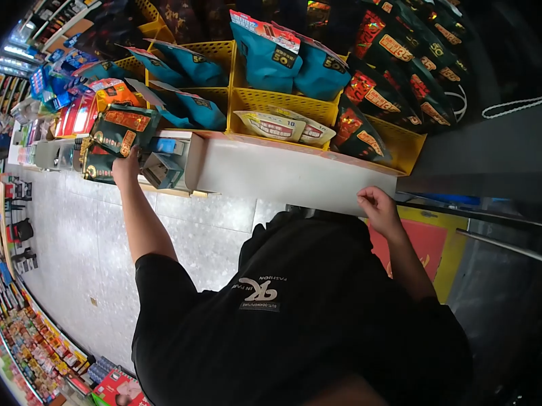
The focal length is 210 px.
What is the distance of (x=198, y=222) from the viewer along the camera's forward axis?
1436 millimetres

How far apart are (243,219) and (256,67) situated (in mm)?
1152

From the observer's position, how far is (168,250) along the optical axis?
0.37m

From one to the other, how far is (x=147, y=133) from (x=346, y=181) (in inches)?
22.68

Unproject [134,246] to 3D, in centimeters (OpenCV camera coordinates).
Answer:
(-26.5, 8.2, 33.4)

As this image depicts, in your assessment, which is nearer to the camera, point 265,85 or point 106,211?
point 265,85

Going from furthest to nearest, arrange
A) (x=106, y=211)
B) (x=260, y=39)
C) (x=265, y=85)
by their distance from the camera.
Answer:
(x=106, y=211) → (x=265, y=85) → (x=260, y=39)

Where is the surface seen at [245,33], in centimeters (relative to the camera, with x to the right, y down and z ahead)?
(-4.9, -31.6, 28.6)

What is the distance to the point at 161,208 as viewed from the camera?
1.47 metres

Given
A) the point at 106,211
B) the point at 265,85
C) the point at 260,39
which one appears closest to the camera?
the point at 260,39

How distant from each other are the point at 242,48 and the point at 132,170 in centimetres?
35.8

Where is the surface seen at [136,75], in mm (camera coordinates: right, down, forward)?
(-418, -405, 453)

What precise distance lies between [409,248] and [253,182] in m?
0.44

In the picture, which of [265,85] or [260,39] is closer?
[260,39]

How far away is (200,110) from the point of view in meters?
0.42

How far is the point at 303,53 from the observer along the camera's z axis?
0.31 m

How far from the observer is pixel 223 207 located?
1433 mm

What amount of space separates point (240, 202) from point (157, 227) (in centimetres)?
103.5

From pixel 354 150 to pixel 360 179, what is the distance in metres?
0.12

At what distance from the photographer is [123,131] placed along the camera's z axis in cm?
44.2

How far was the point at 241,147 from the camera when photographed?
1.932 feet

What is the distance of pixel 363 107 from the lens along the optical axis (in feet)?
1.27
